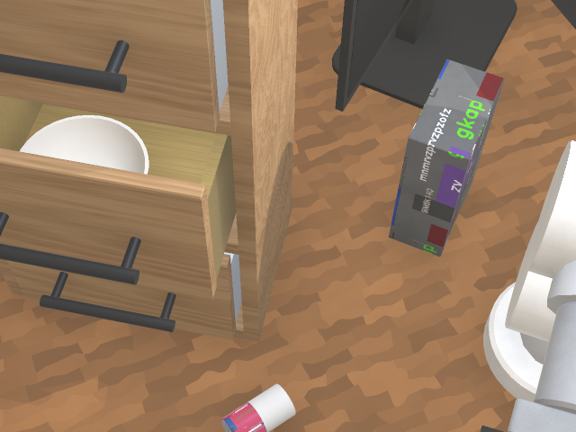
the box at <444, 156> depth estimate: 816 mm
camera depth of the spot at pixel <83, 204>: 638 mm
the spot at pixel <273, 85> z distance from camera: 675 mm
distance from the box at <444, 156> to the spot at pixel <7, 197>: 380 mm
the spot at pixel <571, 277> or the spot at pixel <143, 148> in front: The spot at pixel <571, 277>
closer one (the spot at pixel <155, 314>, the spot at pixel <408, 21>): The spot at pixel <155, 314>
3D distance between the spot at pixel <408, 21> and the spot at pixel <273, 85>: 448 mm
